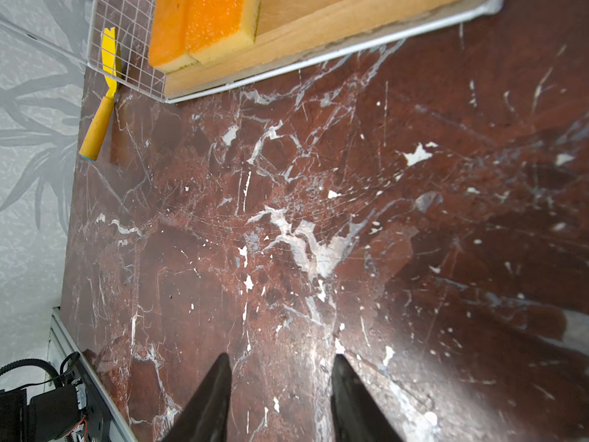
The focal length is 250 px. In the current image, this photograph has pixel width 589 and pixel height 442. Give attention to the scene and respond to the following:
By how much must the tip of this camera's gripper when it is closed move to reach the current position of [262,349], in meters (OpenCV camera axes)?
(-0.017, 0.040, 0.092)

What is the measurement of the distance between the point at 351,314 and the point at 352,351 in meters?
0.020

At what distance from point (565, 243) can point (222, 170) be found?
8.58 inches

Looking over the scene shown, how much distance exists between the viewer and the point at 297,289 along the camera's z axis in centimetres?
17.2

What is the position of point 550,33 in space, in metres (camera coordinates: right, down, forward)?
(0.105, -0.072, 0.111)

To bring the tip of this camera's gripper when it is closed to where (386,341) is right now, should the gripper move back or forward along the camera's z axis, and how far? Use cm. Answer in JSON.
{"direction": "forward", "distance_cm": 4.4}

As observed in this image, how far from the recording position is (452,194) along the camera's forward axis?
0.125 metres

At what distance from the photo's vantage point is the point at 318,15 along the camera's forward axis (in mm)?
161

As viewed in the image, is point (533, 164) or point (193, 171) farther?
point (193, 171)

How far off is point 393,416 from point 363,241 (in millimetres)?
86

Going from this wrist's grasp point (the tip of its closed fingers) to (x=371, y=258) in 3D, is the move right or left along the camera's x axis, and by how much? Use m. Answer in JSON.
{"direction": "right", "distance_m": 0.051}

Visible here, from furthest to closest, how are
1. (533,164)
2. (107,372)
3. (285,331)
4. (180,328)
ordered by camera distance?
(107,372) > (180,328) > (285,331) > (533,164)

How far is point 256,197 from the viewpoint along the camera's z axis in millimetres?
201

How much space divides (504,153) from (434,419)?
0.391 ft

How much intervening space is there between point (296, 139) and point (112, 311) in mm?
375

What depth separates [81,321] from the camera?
0.442 meters

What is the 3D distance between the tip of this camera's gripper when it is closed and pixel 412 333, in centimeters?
7.7

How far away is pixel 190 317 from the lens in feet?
0.793

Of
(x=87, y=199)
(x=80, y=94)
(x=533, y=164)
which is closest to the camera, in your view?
(x=533, y=164)

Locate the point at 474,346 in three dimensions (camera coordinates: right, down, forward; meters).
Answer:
(0.080, 0.053, 0.117)

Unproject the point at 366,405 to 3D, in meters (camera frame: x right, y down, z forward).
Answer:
(0.019, 0.047, 0.069)

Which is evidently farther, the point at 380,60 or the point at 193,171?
the point at 193,171

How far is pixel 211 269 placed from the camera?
8.95 inches

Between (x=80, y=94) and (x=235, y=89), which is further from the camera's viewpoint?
(x=80, y=94)

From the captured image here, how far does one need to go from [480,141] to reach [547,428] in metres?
0.111

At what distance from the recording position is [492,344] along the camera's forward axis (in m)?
0.113

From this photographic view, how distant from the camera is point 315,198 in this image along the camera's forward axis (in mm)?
169
